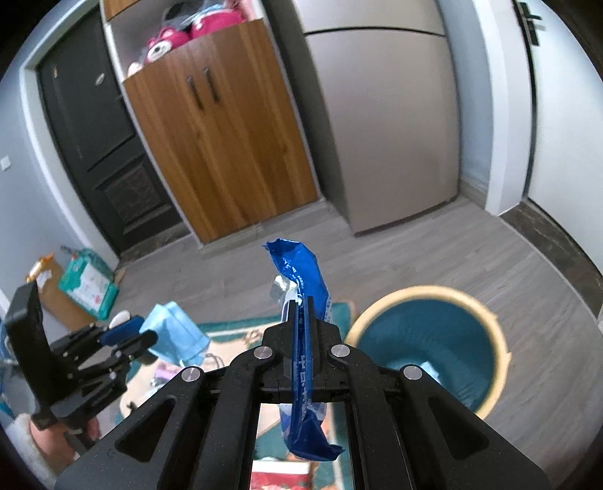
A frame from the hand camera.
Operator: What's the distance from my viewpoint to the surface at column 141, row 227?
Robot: approx. 1393 mm
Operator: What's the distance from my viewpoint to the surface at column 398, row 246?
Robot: approx. 806 mm
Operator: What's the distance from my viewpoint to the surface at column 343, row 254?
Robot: approx. 854 mm
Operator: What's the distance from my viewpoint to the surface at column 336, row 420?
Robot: approx. 255 mm
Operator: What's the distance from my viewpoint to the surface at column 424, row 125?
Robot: approx. 664 mm
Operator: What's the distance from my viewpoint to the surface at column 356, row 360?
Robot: approx. 73 mm
